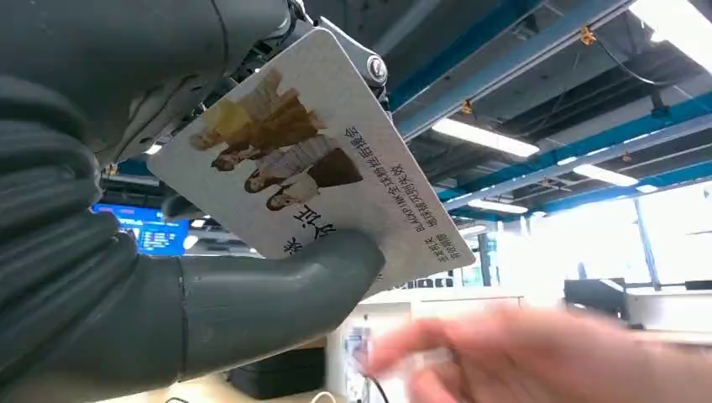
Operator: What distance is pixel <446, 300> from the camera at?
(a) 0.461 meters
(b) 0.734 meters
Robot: a
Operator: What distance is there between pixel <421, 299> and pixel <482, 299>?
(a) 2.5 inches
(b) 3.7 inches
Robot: b
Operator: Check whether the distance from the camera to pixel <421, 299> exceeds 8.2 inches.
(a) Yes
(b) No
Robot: a
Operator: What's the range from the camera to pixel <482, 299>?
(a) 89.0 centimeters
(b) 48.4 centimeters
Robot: b
